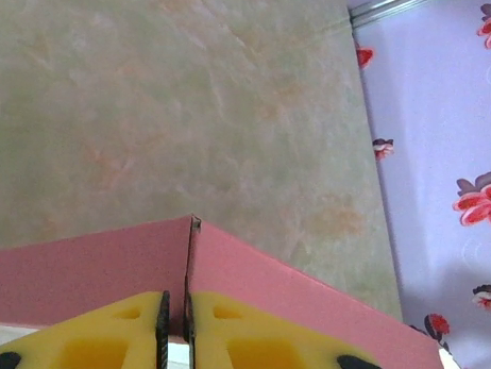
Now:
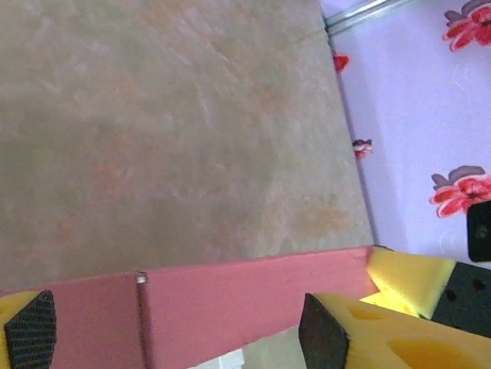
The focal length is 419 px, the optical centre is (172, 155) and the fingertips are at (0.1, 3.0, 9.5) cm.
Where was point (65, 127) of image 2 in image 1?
[57, 108]
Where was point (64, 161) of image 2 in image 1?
[54, 147]
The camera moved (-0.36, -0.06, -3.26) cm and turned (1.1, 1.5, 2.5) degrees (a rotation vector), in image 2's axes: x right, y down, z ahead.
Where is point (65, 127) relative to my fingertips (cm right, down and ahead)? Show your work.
In image 1: (57, 108)
Lens distortion: small
With the camera's turn undone = (57, 108) rotated by (-1.1, -1.5, -2.5) degrees = (44, 121)
Shift in x = 44 - 65 = -21 px
Pixels from centre = 44 - 172 = -128 px
Depth = (focal length * move right - pixels from centre * move ahead) / shift = (419 * (-0.36) - (-128) * (-3.26)) / (-21) = (-150.84 - 417.28) / (-21) = -568.12 / (-21) = 27.1 cm
Right of the camera = (x - centre x) * depth / focal length = (65 - 172) * 27.1 / 419 = -6.9 cm
Down from the camera = (y - centre y) * depth / focal length = (127 - 155) * 27.1 / 419 = -1.8 cm
Offset = (right, down, depth) - fingertips = (-6.9, -1.8, 27.1) - (0.1, 3.0, 9.5) = (-7.0, -4.8, 17.6) cm
Is that point where the fingertips would close? no
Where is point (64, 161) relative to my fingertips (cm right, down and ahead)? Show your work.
In image 1: (54, 147)
Lens distortion: small
With the camera's turn undone = (54, 147) rotated by (-1.1, -1.5, -2.5) degrees = (42, 160)
Shift in x = 42 - 64 = -22 px
Pixels from centre = 42 - 172 = -130 px
Depth = (focal length * move right - pixels from centre * move ahead) / shift = (419 * (-0.36) - (-130) * (-3.26)) / (-22) = (-150.84 - 423.8) / (-22) = -574.64 / (-22) = 26.1 cm
Right of the camera = (x - centre x) * depth / focal length = (64 - 172) * 26.1 / 419 = -6.7 cm
Down from the camera = (y - centre y) * depth / focal length = (161 - 155) * 26.1 / 419 = 0.4 cm
Offset = (right, down, depth) - fingertips = (-6.7, 0.4, 26.1) - (0.1, 3.0, 9.5) = (-6.8, -2.6, 16.6) cm
Is that point where the fingertips would close? no
